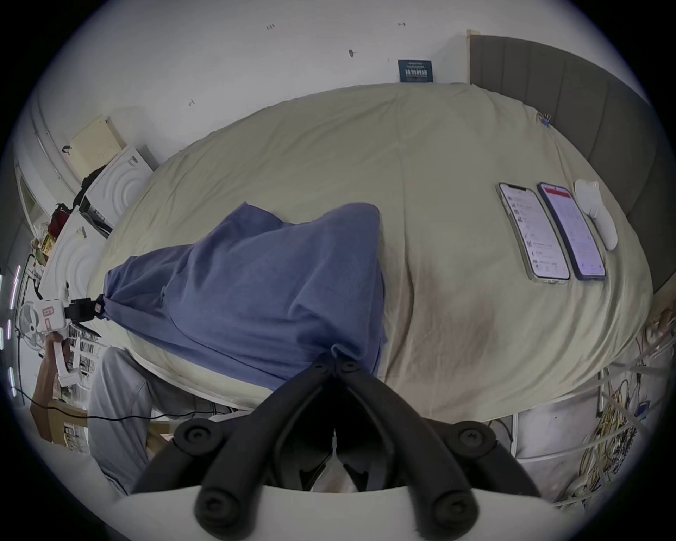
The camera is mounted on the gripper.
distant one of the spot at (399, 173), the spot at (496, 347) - the spot at (399, 173)
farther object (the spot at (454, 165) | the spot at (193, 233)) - the spot at (193, 233)
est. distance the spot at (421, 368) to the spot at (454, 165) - 0.262m
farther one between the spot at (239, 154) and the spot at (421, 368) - the spot at (239, 154)
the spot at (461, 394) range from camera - 0.114m
